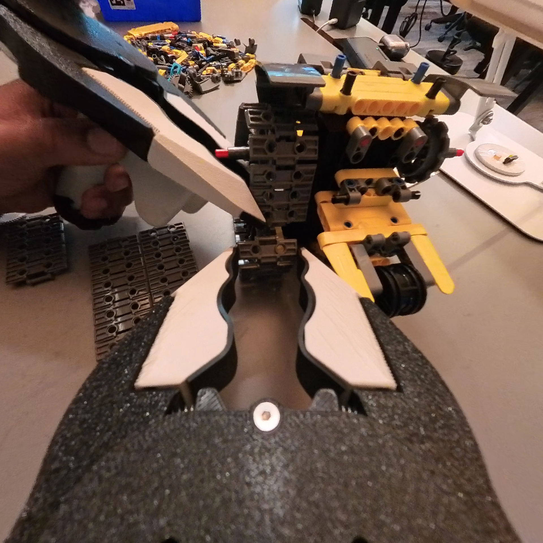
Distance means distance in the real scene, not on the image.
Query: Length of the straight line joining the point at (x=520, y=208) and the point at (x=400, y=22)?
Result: roughly 3932 millimetres
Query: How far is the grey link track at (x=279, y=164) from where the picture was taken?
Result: roughly 123 millimetres
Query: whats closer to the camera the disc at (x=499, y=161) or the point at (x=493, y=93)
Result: the point at (x=493, y=93)
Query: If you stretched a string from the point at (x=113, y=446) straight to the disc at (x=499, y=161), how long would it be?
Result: roughly 449 millimetres
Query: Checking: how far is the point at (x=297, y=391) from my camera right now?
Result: roughly 155 millimetres
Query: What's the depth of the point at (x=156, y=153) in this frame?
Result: roughly 104 millimetres
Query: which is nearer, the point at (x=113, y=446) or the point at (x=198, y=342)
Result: the point at (x=113, y=446)
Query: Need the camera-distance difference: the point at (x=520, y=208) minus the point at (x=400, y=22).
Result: roughly -2413 millimetres
